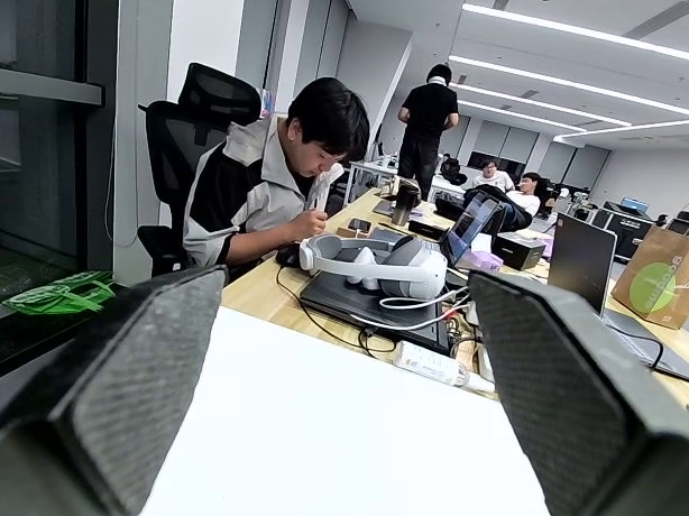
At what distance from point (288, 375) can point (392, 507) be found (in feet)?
0.59

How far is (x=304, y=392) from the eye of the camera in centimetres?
39.1

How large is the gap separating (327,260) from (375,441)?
0.35 meters

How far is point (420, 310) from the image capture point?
62.1cm

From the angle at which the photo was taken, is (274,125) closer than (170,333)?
No

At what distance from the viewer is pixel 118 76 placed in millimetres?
1291

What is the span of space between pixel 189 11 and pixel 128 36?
23.3 cm

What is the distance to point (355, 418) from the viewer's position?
0.37 meters

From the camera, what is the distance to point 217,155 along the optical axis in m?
0.90

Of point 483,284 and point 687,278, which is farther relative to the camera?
point 687,278

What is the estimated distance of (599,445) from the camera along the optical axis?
2.00 inches

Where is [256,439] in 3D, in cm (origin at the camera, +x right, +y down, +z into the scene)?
(-8.3, 17.2, 32.0)

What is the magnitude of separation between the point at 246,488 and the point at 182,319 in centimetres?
27.1

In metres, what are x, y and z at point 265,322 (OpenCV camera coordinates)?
(-0.118, 0.096, 0.503)

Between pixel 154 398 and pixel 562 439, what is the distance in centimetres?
7.6

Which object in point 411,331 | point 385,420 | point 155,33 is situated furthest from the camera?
point 155,33

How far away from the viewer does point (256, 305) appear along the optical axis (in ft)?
1.85

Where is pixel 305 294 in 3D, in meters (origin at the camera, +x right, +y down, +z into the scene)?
(-0.067, 0.063, 0.587)

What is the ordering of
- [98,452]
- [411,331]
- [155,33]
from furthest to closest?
[155,33] > [411,331] > [98,452]

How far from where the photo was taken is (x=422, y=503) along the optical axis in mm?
299

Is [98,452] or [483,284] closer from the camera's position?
[98,452]

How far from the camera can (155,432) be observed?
6.6cm

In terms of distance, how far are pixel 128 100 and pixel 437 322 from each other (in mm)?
1405
